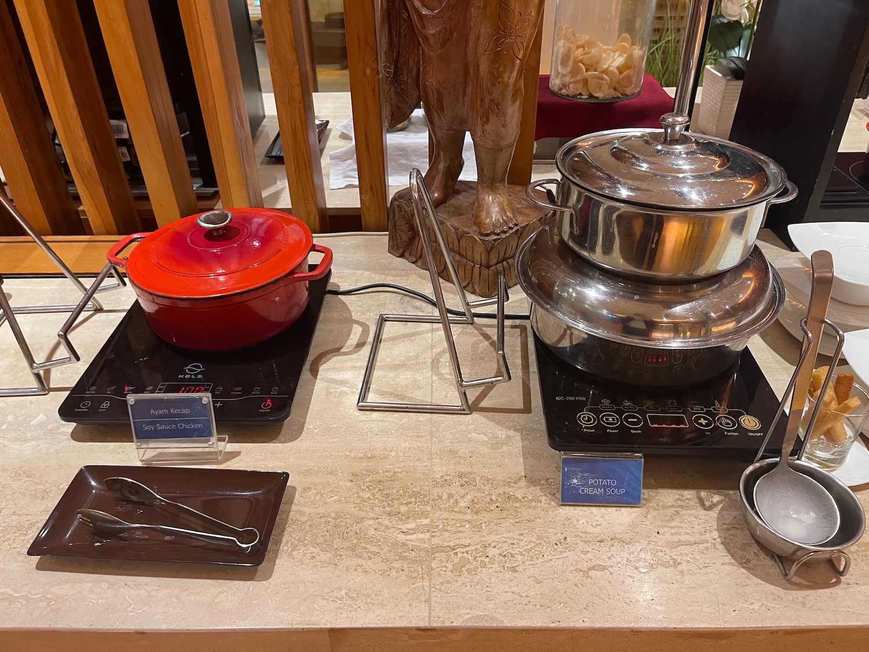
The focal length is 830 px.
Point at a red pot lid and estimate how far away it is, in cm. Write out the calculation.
Location: (219, 254)
Edges: (127, 269), (309, 236)
Span in the image = √((309 − 127)² + (269 − 236)²) = 185 px
Real span ≈ 24.5 cm
Depth = focal length × real span / span in the image = 830 × 24.5 / 185 = 109.9 cm
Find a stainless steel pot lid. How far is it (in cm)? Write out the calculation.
Location: (649, 302)
Edges: (519, 281), (777, 314)
Span in the image = √((777 − 519)² + (314 − 281)²) = 260 px
Real span ≈ 30.4 cm
Depth = focal length × real span / span in the image = 830 × 30.4 / 260 = 97.0 cm
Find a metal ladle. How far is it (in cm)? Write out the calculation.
Location: (783, 481)
Edges: (791, 539), (822, 250)
Span in the image = √((822 − 791)² + (539 − 250)²) = 291 px
Real span ≈ 31.8 cm
Depth = focal length × real span / span in the image = 830 × 31.8 / 291 = 90.7 cm
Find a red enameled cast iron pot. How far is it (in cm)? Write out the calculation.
Location: (223, 276)
Edges: (133, 285), (331, 264)
Span in the image = √((331 − 133)² + (285 − 264)²) = 199 px
Real span ≈ 26.3 cm
Depth = focal length × real span / span in the image = 830 × 26.3 / 199 = 109.7 cm
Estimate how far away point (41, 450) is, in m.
1.05
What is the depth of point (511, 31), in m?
1.14
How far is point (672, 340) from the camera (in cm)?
94.4
